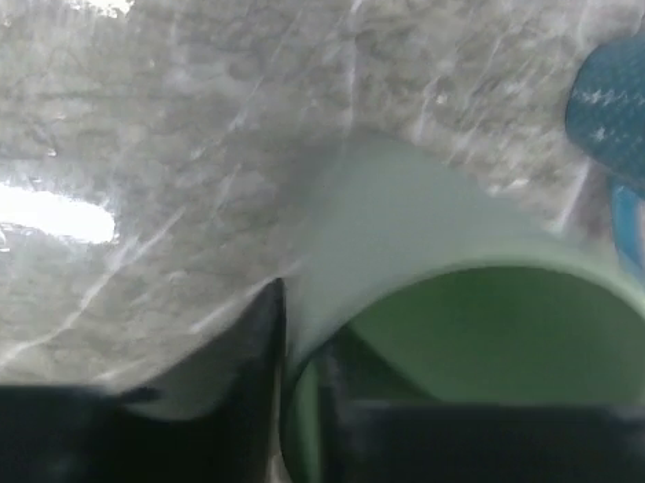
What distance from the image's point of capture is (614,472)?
3.1 cm

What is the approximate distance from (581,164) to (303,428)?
0.204 meters

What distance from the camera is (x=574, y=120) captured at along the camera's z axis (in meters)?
0.237

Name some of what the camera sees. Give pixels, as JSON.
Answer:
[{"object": "green cup", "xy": [490, 313]}]

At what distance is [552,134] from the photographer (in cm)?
24.7

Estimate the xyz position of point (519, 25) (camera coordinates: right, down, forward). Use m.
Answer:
(0.082, -0.091, 0.223)

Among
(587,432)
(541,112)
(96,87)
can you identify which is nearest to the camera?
(587,432)

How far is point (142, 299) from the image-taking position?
0.227 meters

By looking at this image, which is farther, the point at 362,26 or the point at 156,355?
the point at 156,355

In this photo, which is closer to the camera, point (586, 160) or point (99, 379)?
point (99, 379)

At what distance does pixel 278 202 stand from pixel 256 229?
0.015m

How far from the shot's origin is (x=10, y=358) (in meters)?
0.223

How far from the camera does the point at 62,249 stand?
0.211 m

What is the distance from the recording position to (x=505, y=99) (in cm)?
23.4

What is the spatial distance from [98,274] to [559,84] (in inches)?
8.45

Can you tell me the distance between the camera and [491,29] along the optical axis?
0.221m

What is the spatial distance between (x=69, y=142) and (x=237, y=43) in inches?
2.84

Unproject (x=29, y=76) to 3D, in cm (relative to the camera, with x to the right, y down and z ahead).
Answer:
(-10.2, -5.8, 18.6)
